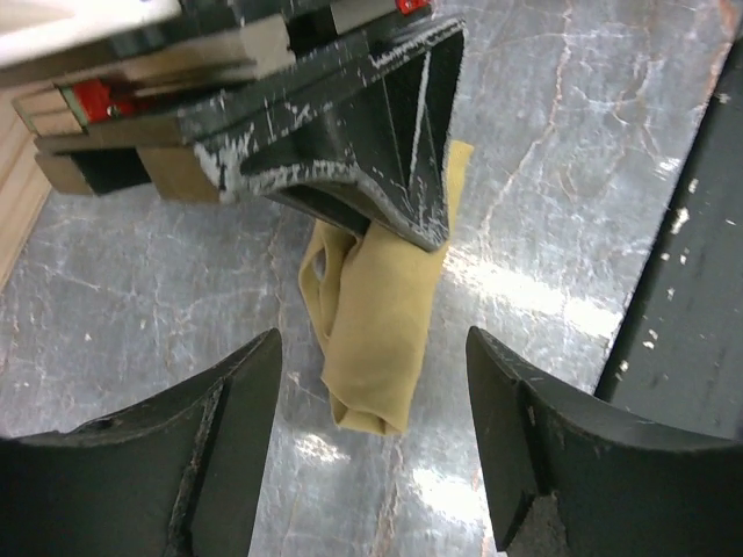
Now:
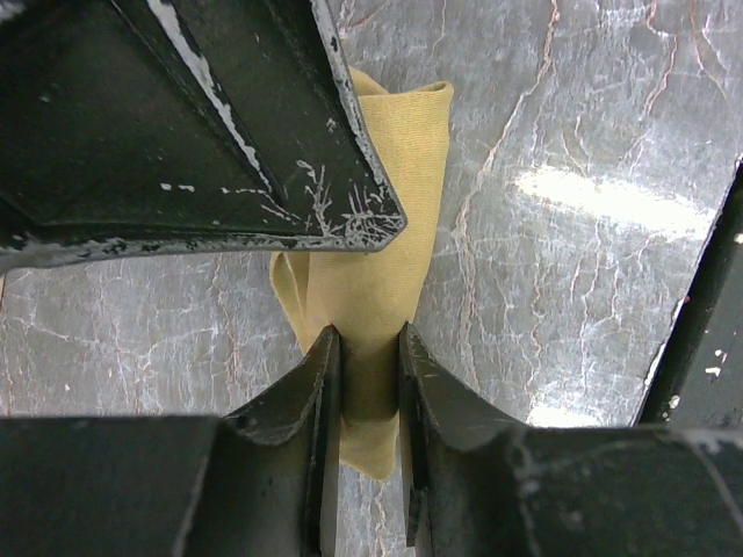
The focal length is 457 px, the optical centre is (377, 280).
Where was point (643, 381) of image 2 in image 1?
[604, 350]
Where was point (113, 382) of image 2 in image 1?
[144, 334]
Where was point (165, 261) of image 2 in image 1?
[223, 226]
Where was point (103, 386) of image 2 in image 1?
[132, 338]
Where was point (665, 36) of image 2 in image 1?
[624, 123]
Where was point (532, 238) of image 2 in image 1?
[535, 242]
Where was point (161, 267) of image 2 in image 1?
[218, 232]
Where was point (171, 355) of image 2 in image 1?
[214, 311]
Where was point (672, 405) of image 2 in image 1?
[623, 368]
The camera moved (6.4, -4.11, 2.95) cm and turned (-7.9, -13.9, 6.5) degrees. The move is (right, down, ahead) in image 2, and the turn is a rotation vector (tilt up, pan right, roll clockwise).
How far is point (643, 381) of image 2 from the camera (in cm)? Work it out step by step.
In image 1: (604, 350)
Lens distortion: small
With the camera's turn undone = (604, 350) rotated by (7.9, 13.9, -6.5) degrees = (766, 256)
Parallax in y = 256 - 381 = -125 px
Pixels from centre = 256 - 280 = -24 px
Depth = (focal length * move down - pixels from centre * move ahead) / parallax = (457 * (-4.11) - (-24) * 2.95) / (-125) = (-1878.27 - (-70.8)) / (-125) = -1807.47 / (-125) = 14.5 cm
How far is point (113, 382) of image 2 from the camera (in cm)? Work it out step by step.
In image 1: (144, 334)
Lens distortion: small
With the camera's turn undone = (144, 334) rotated by (7.9, 13.9, -6.5) degrees = (275, 286)
Parallax in x = 275 - 113 = 162 px
Pixels from centre = 275 - 377 = -102 px
Depth = (focal length * move right - pixels from centre * move ahead) / parallax = (457 * 6.4 - (-102) * 2.95) / 162 = (2924.8 - (-300.9)) / 162 = 3225.7 / 162 = 19.9 cm
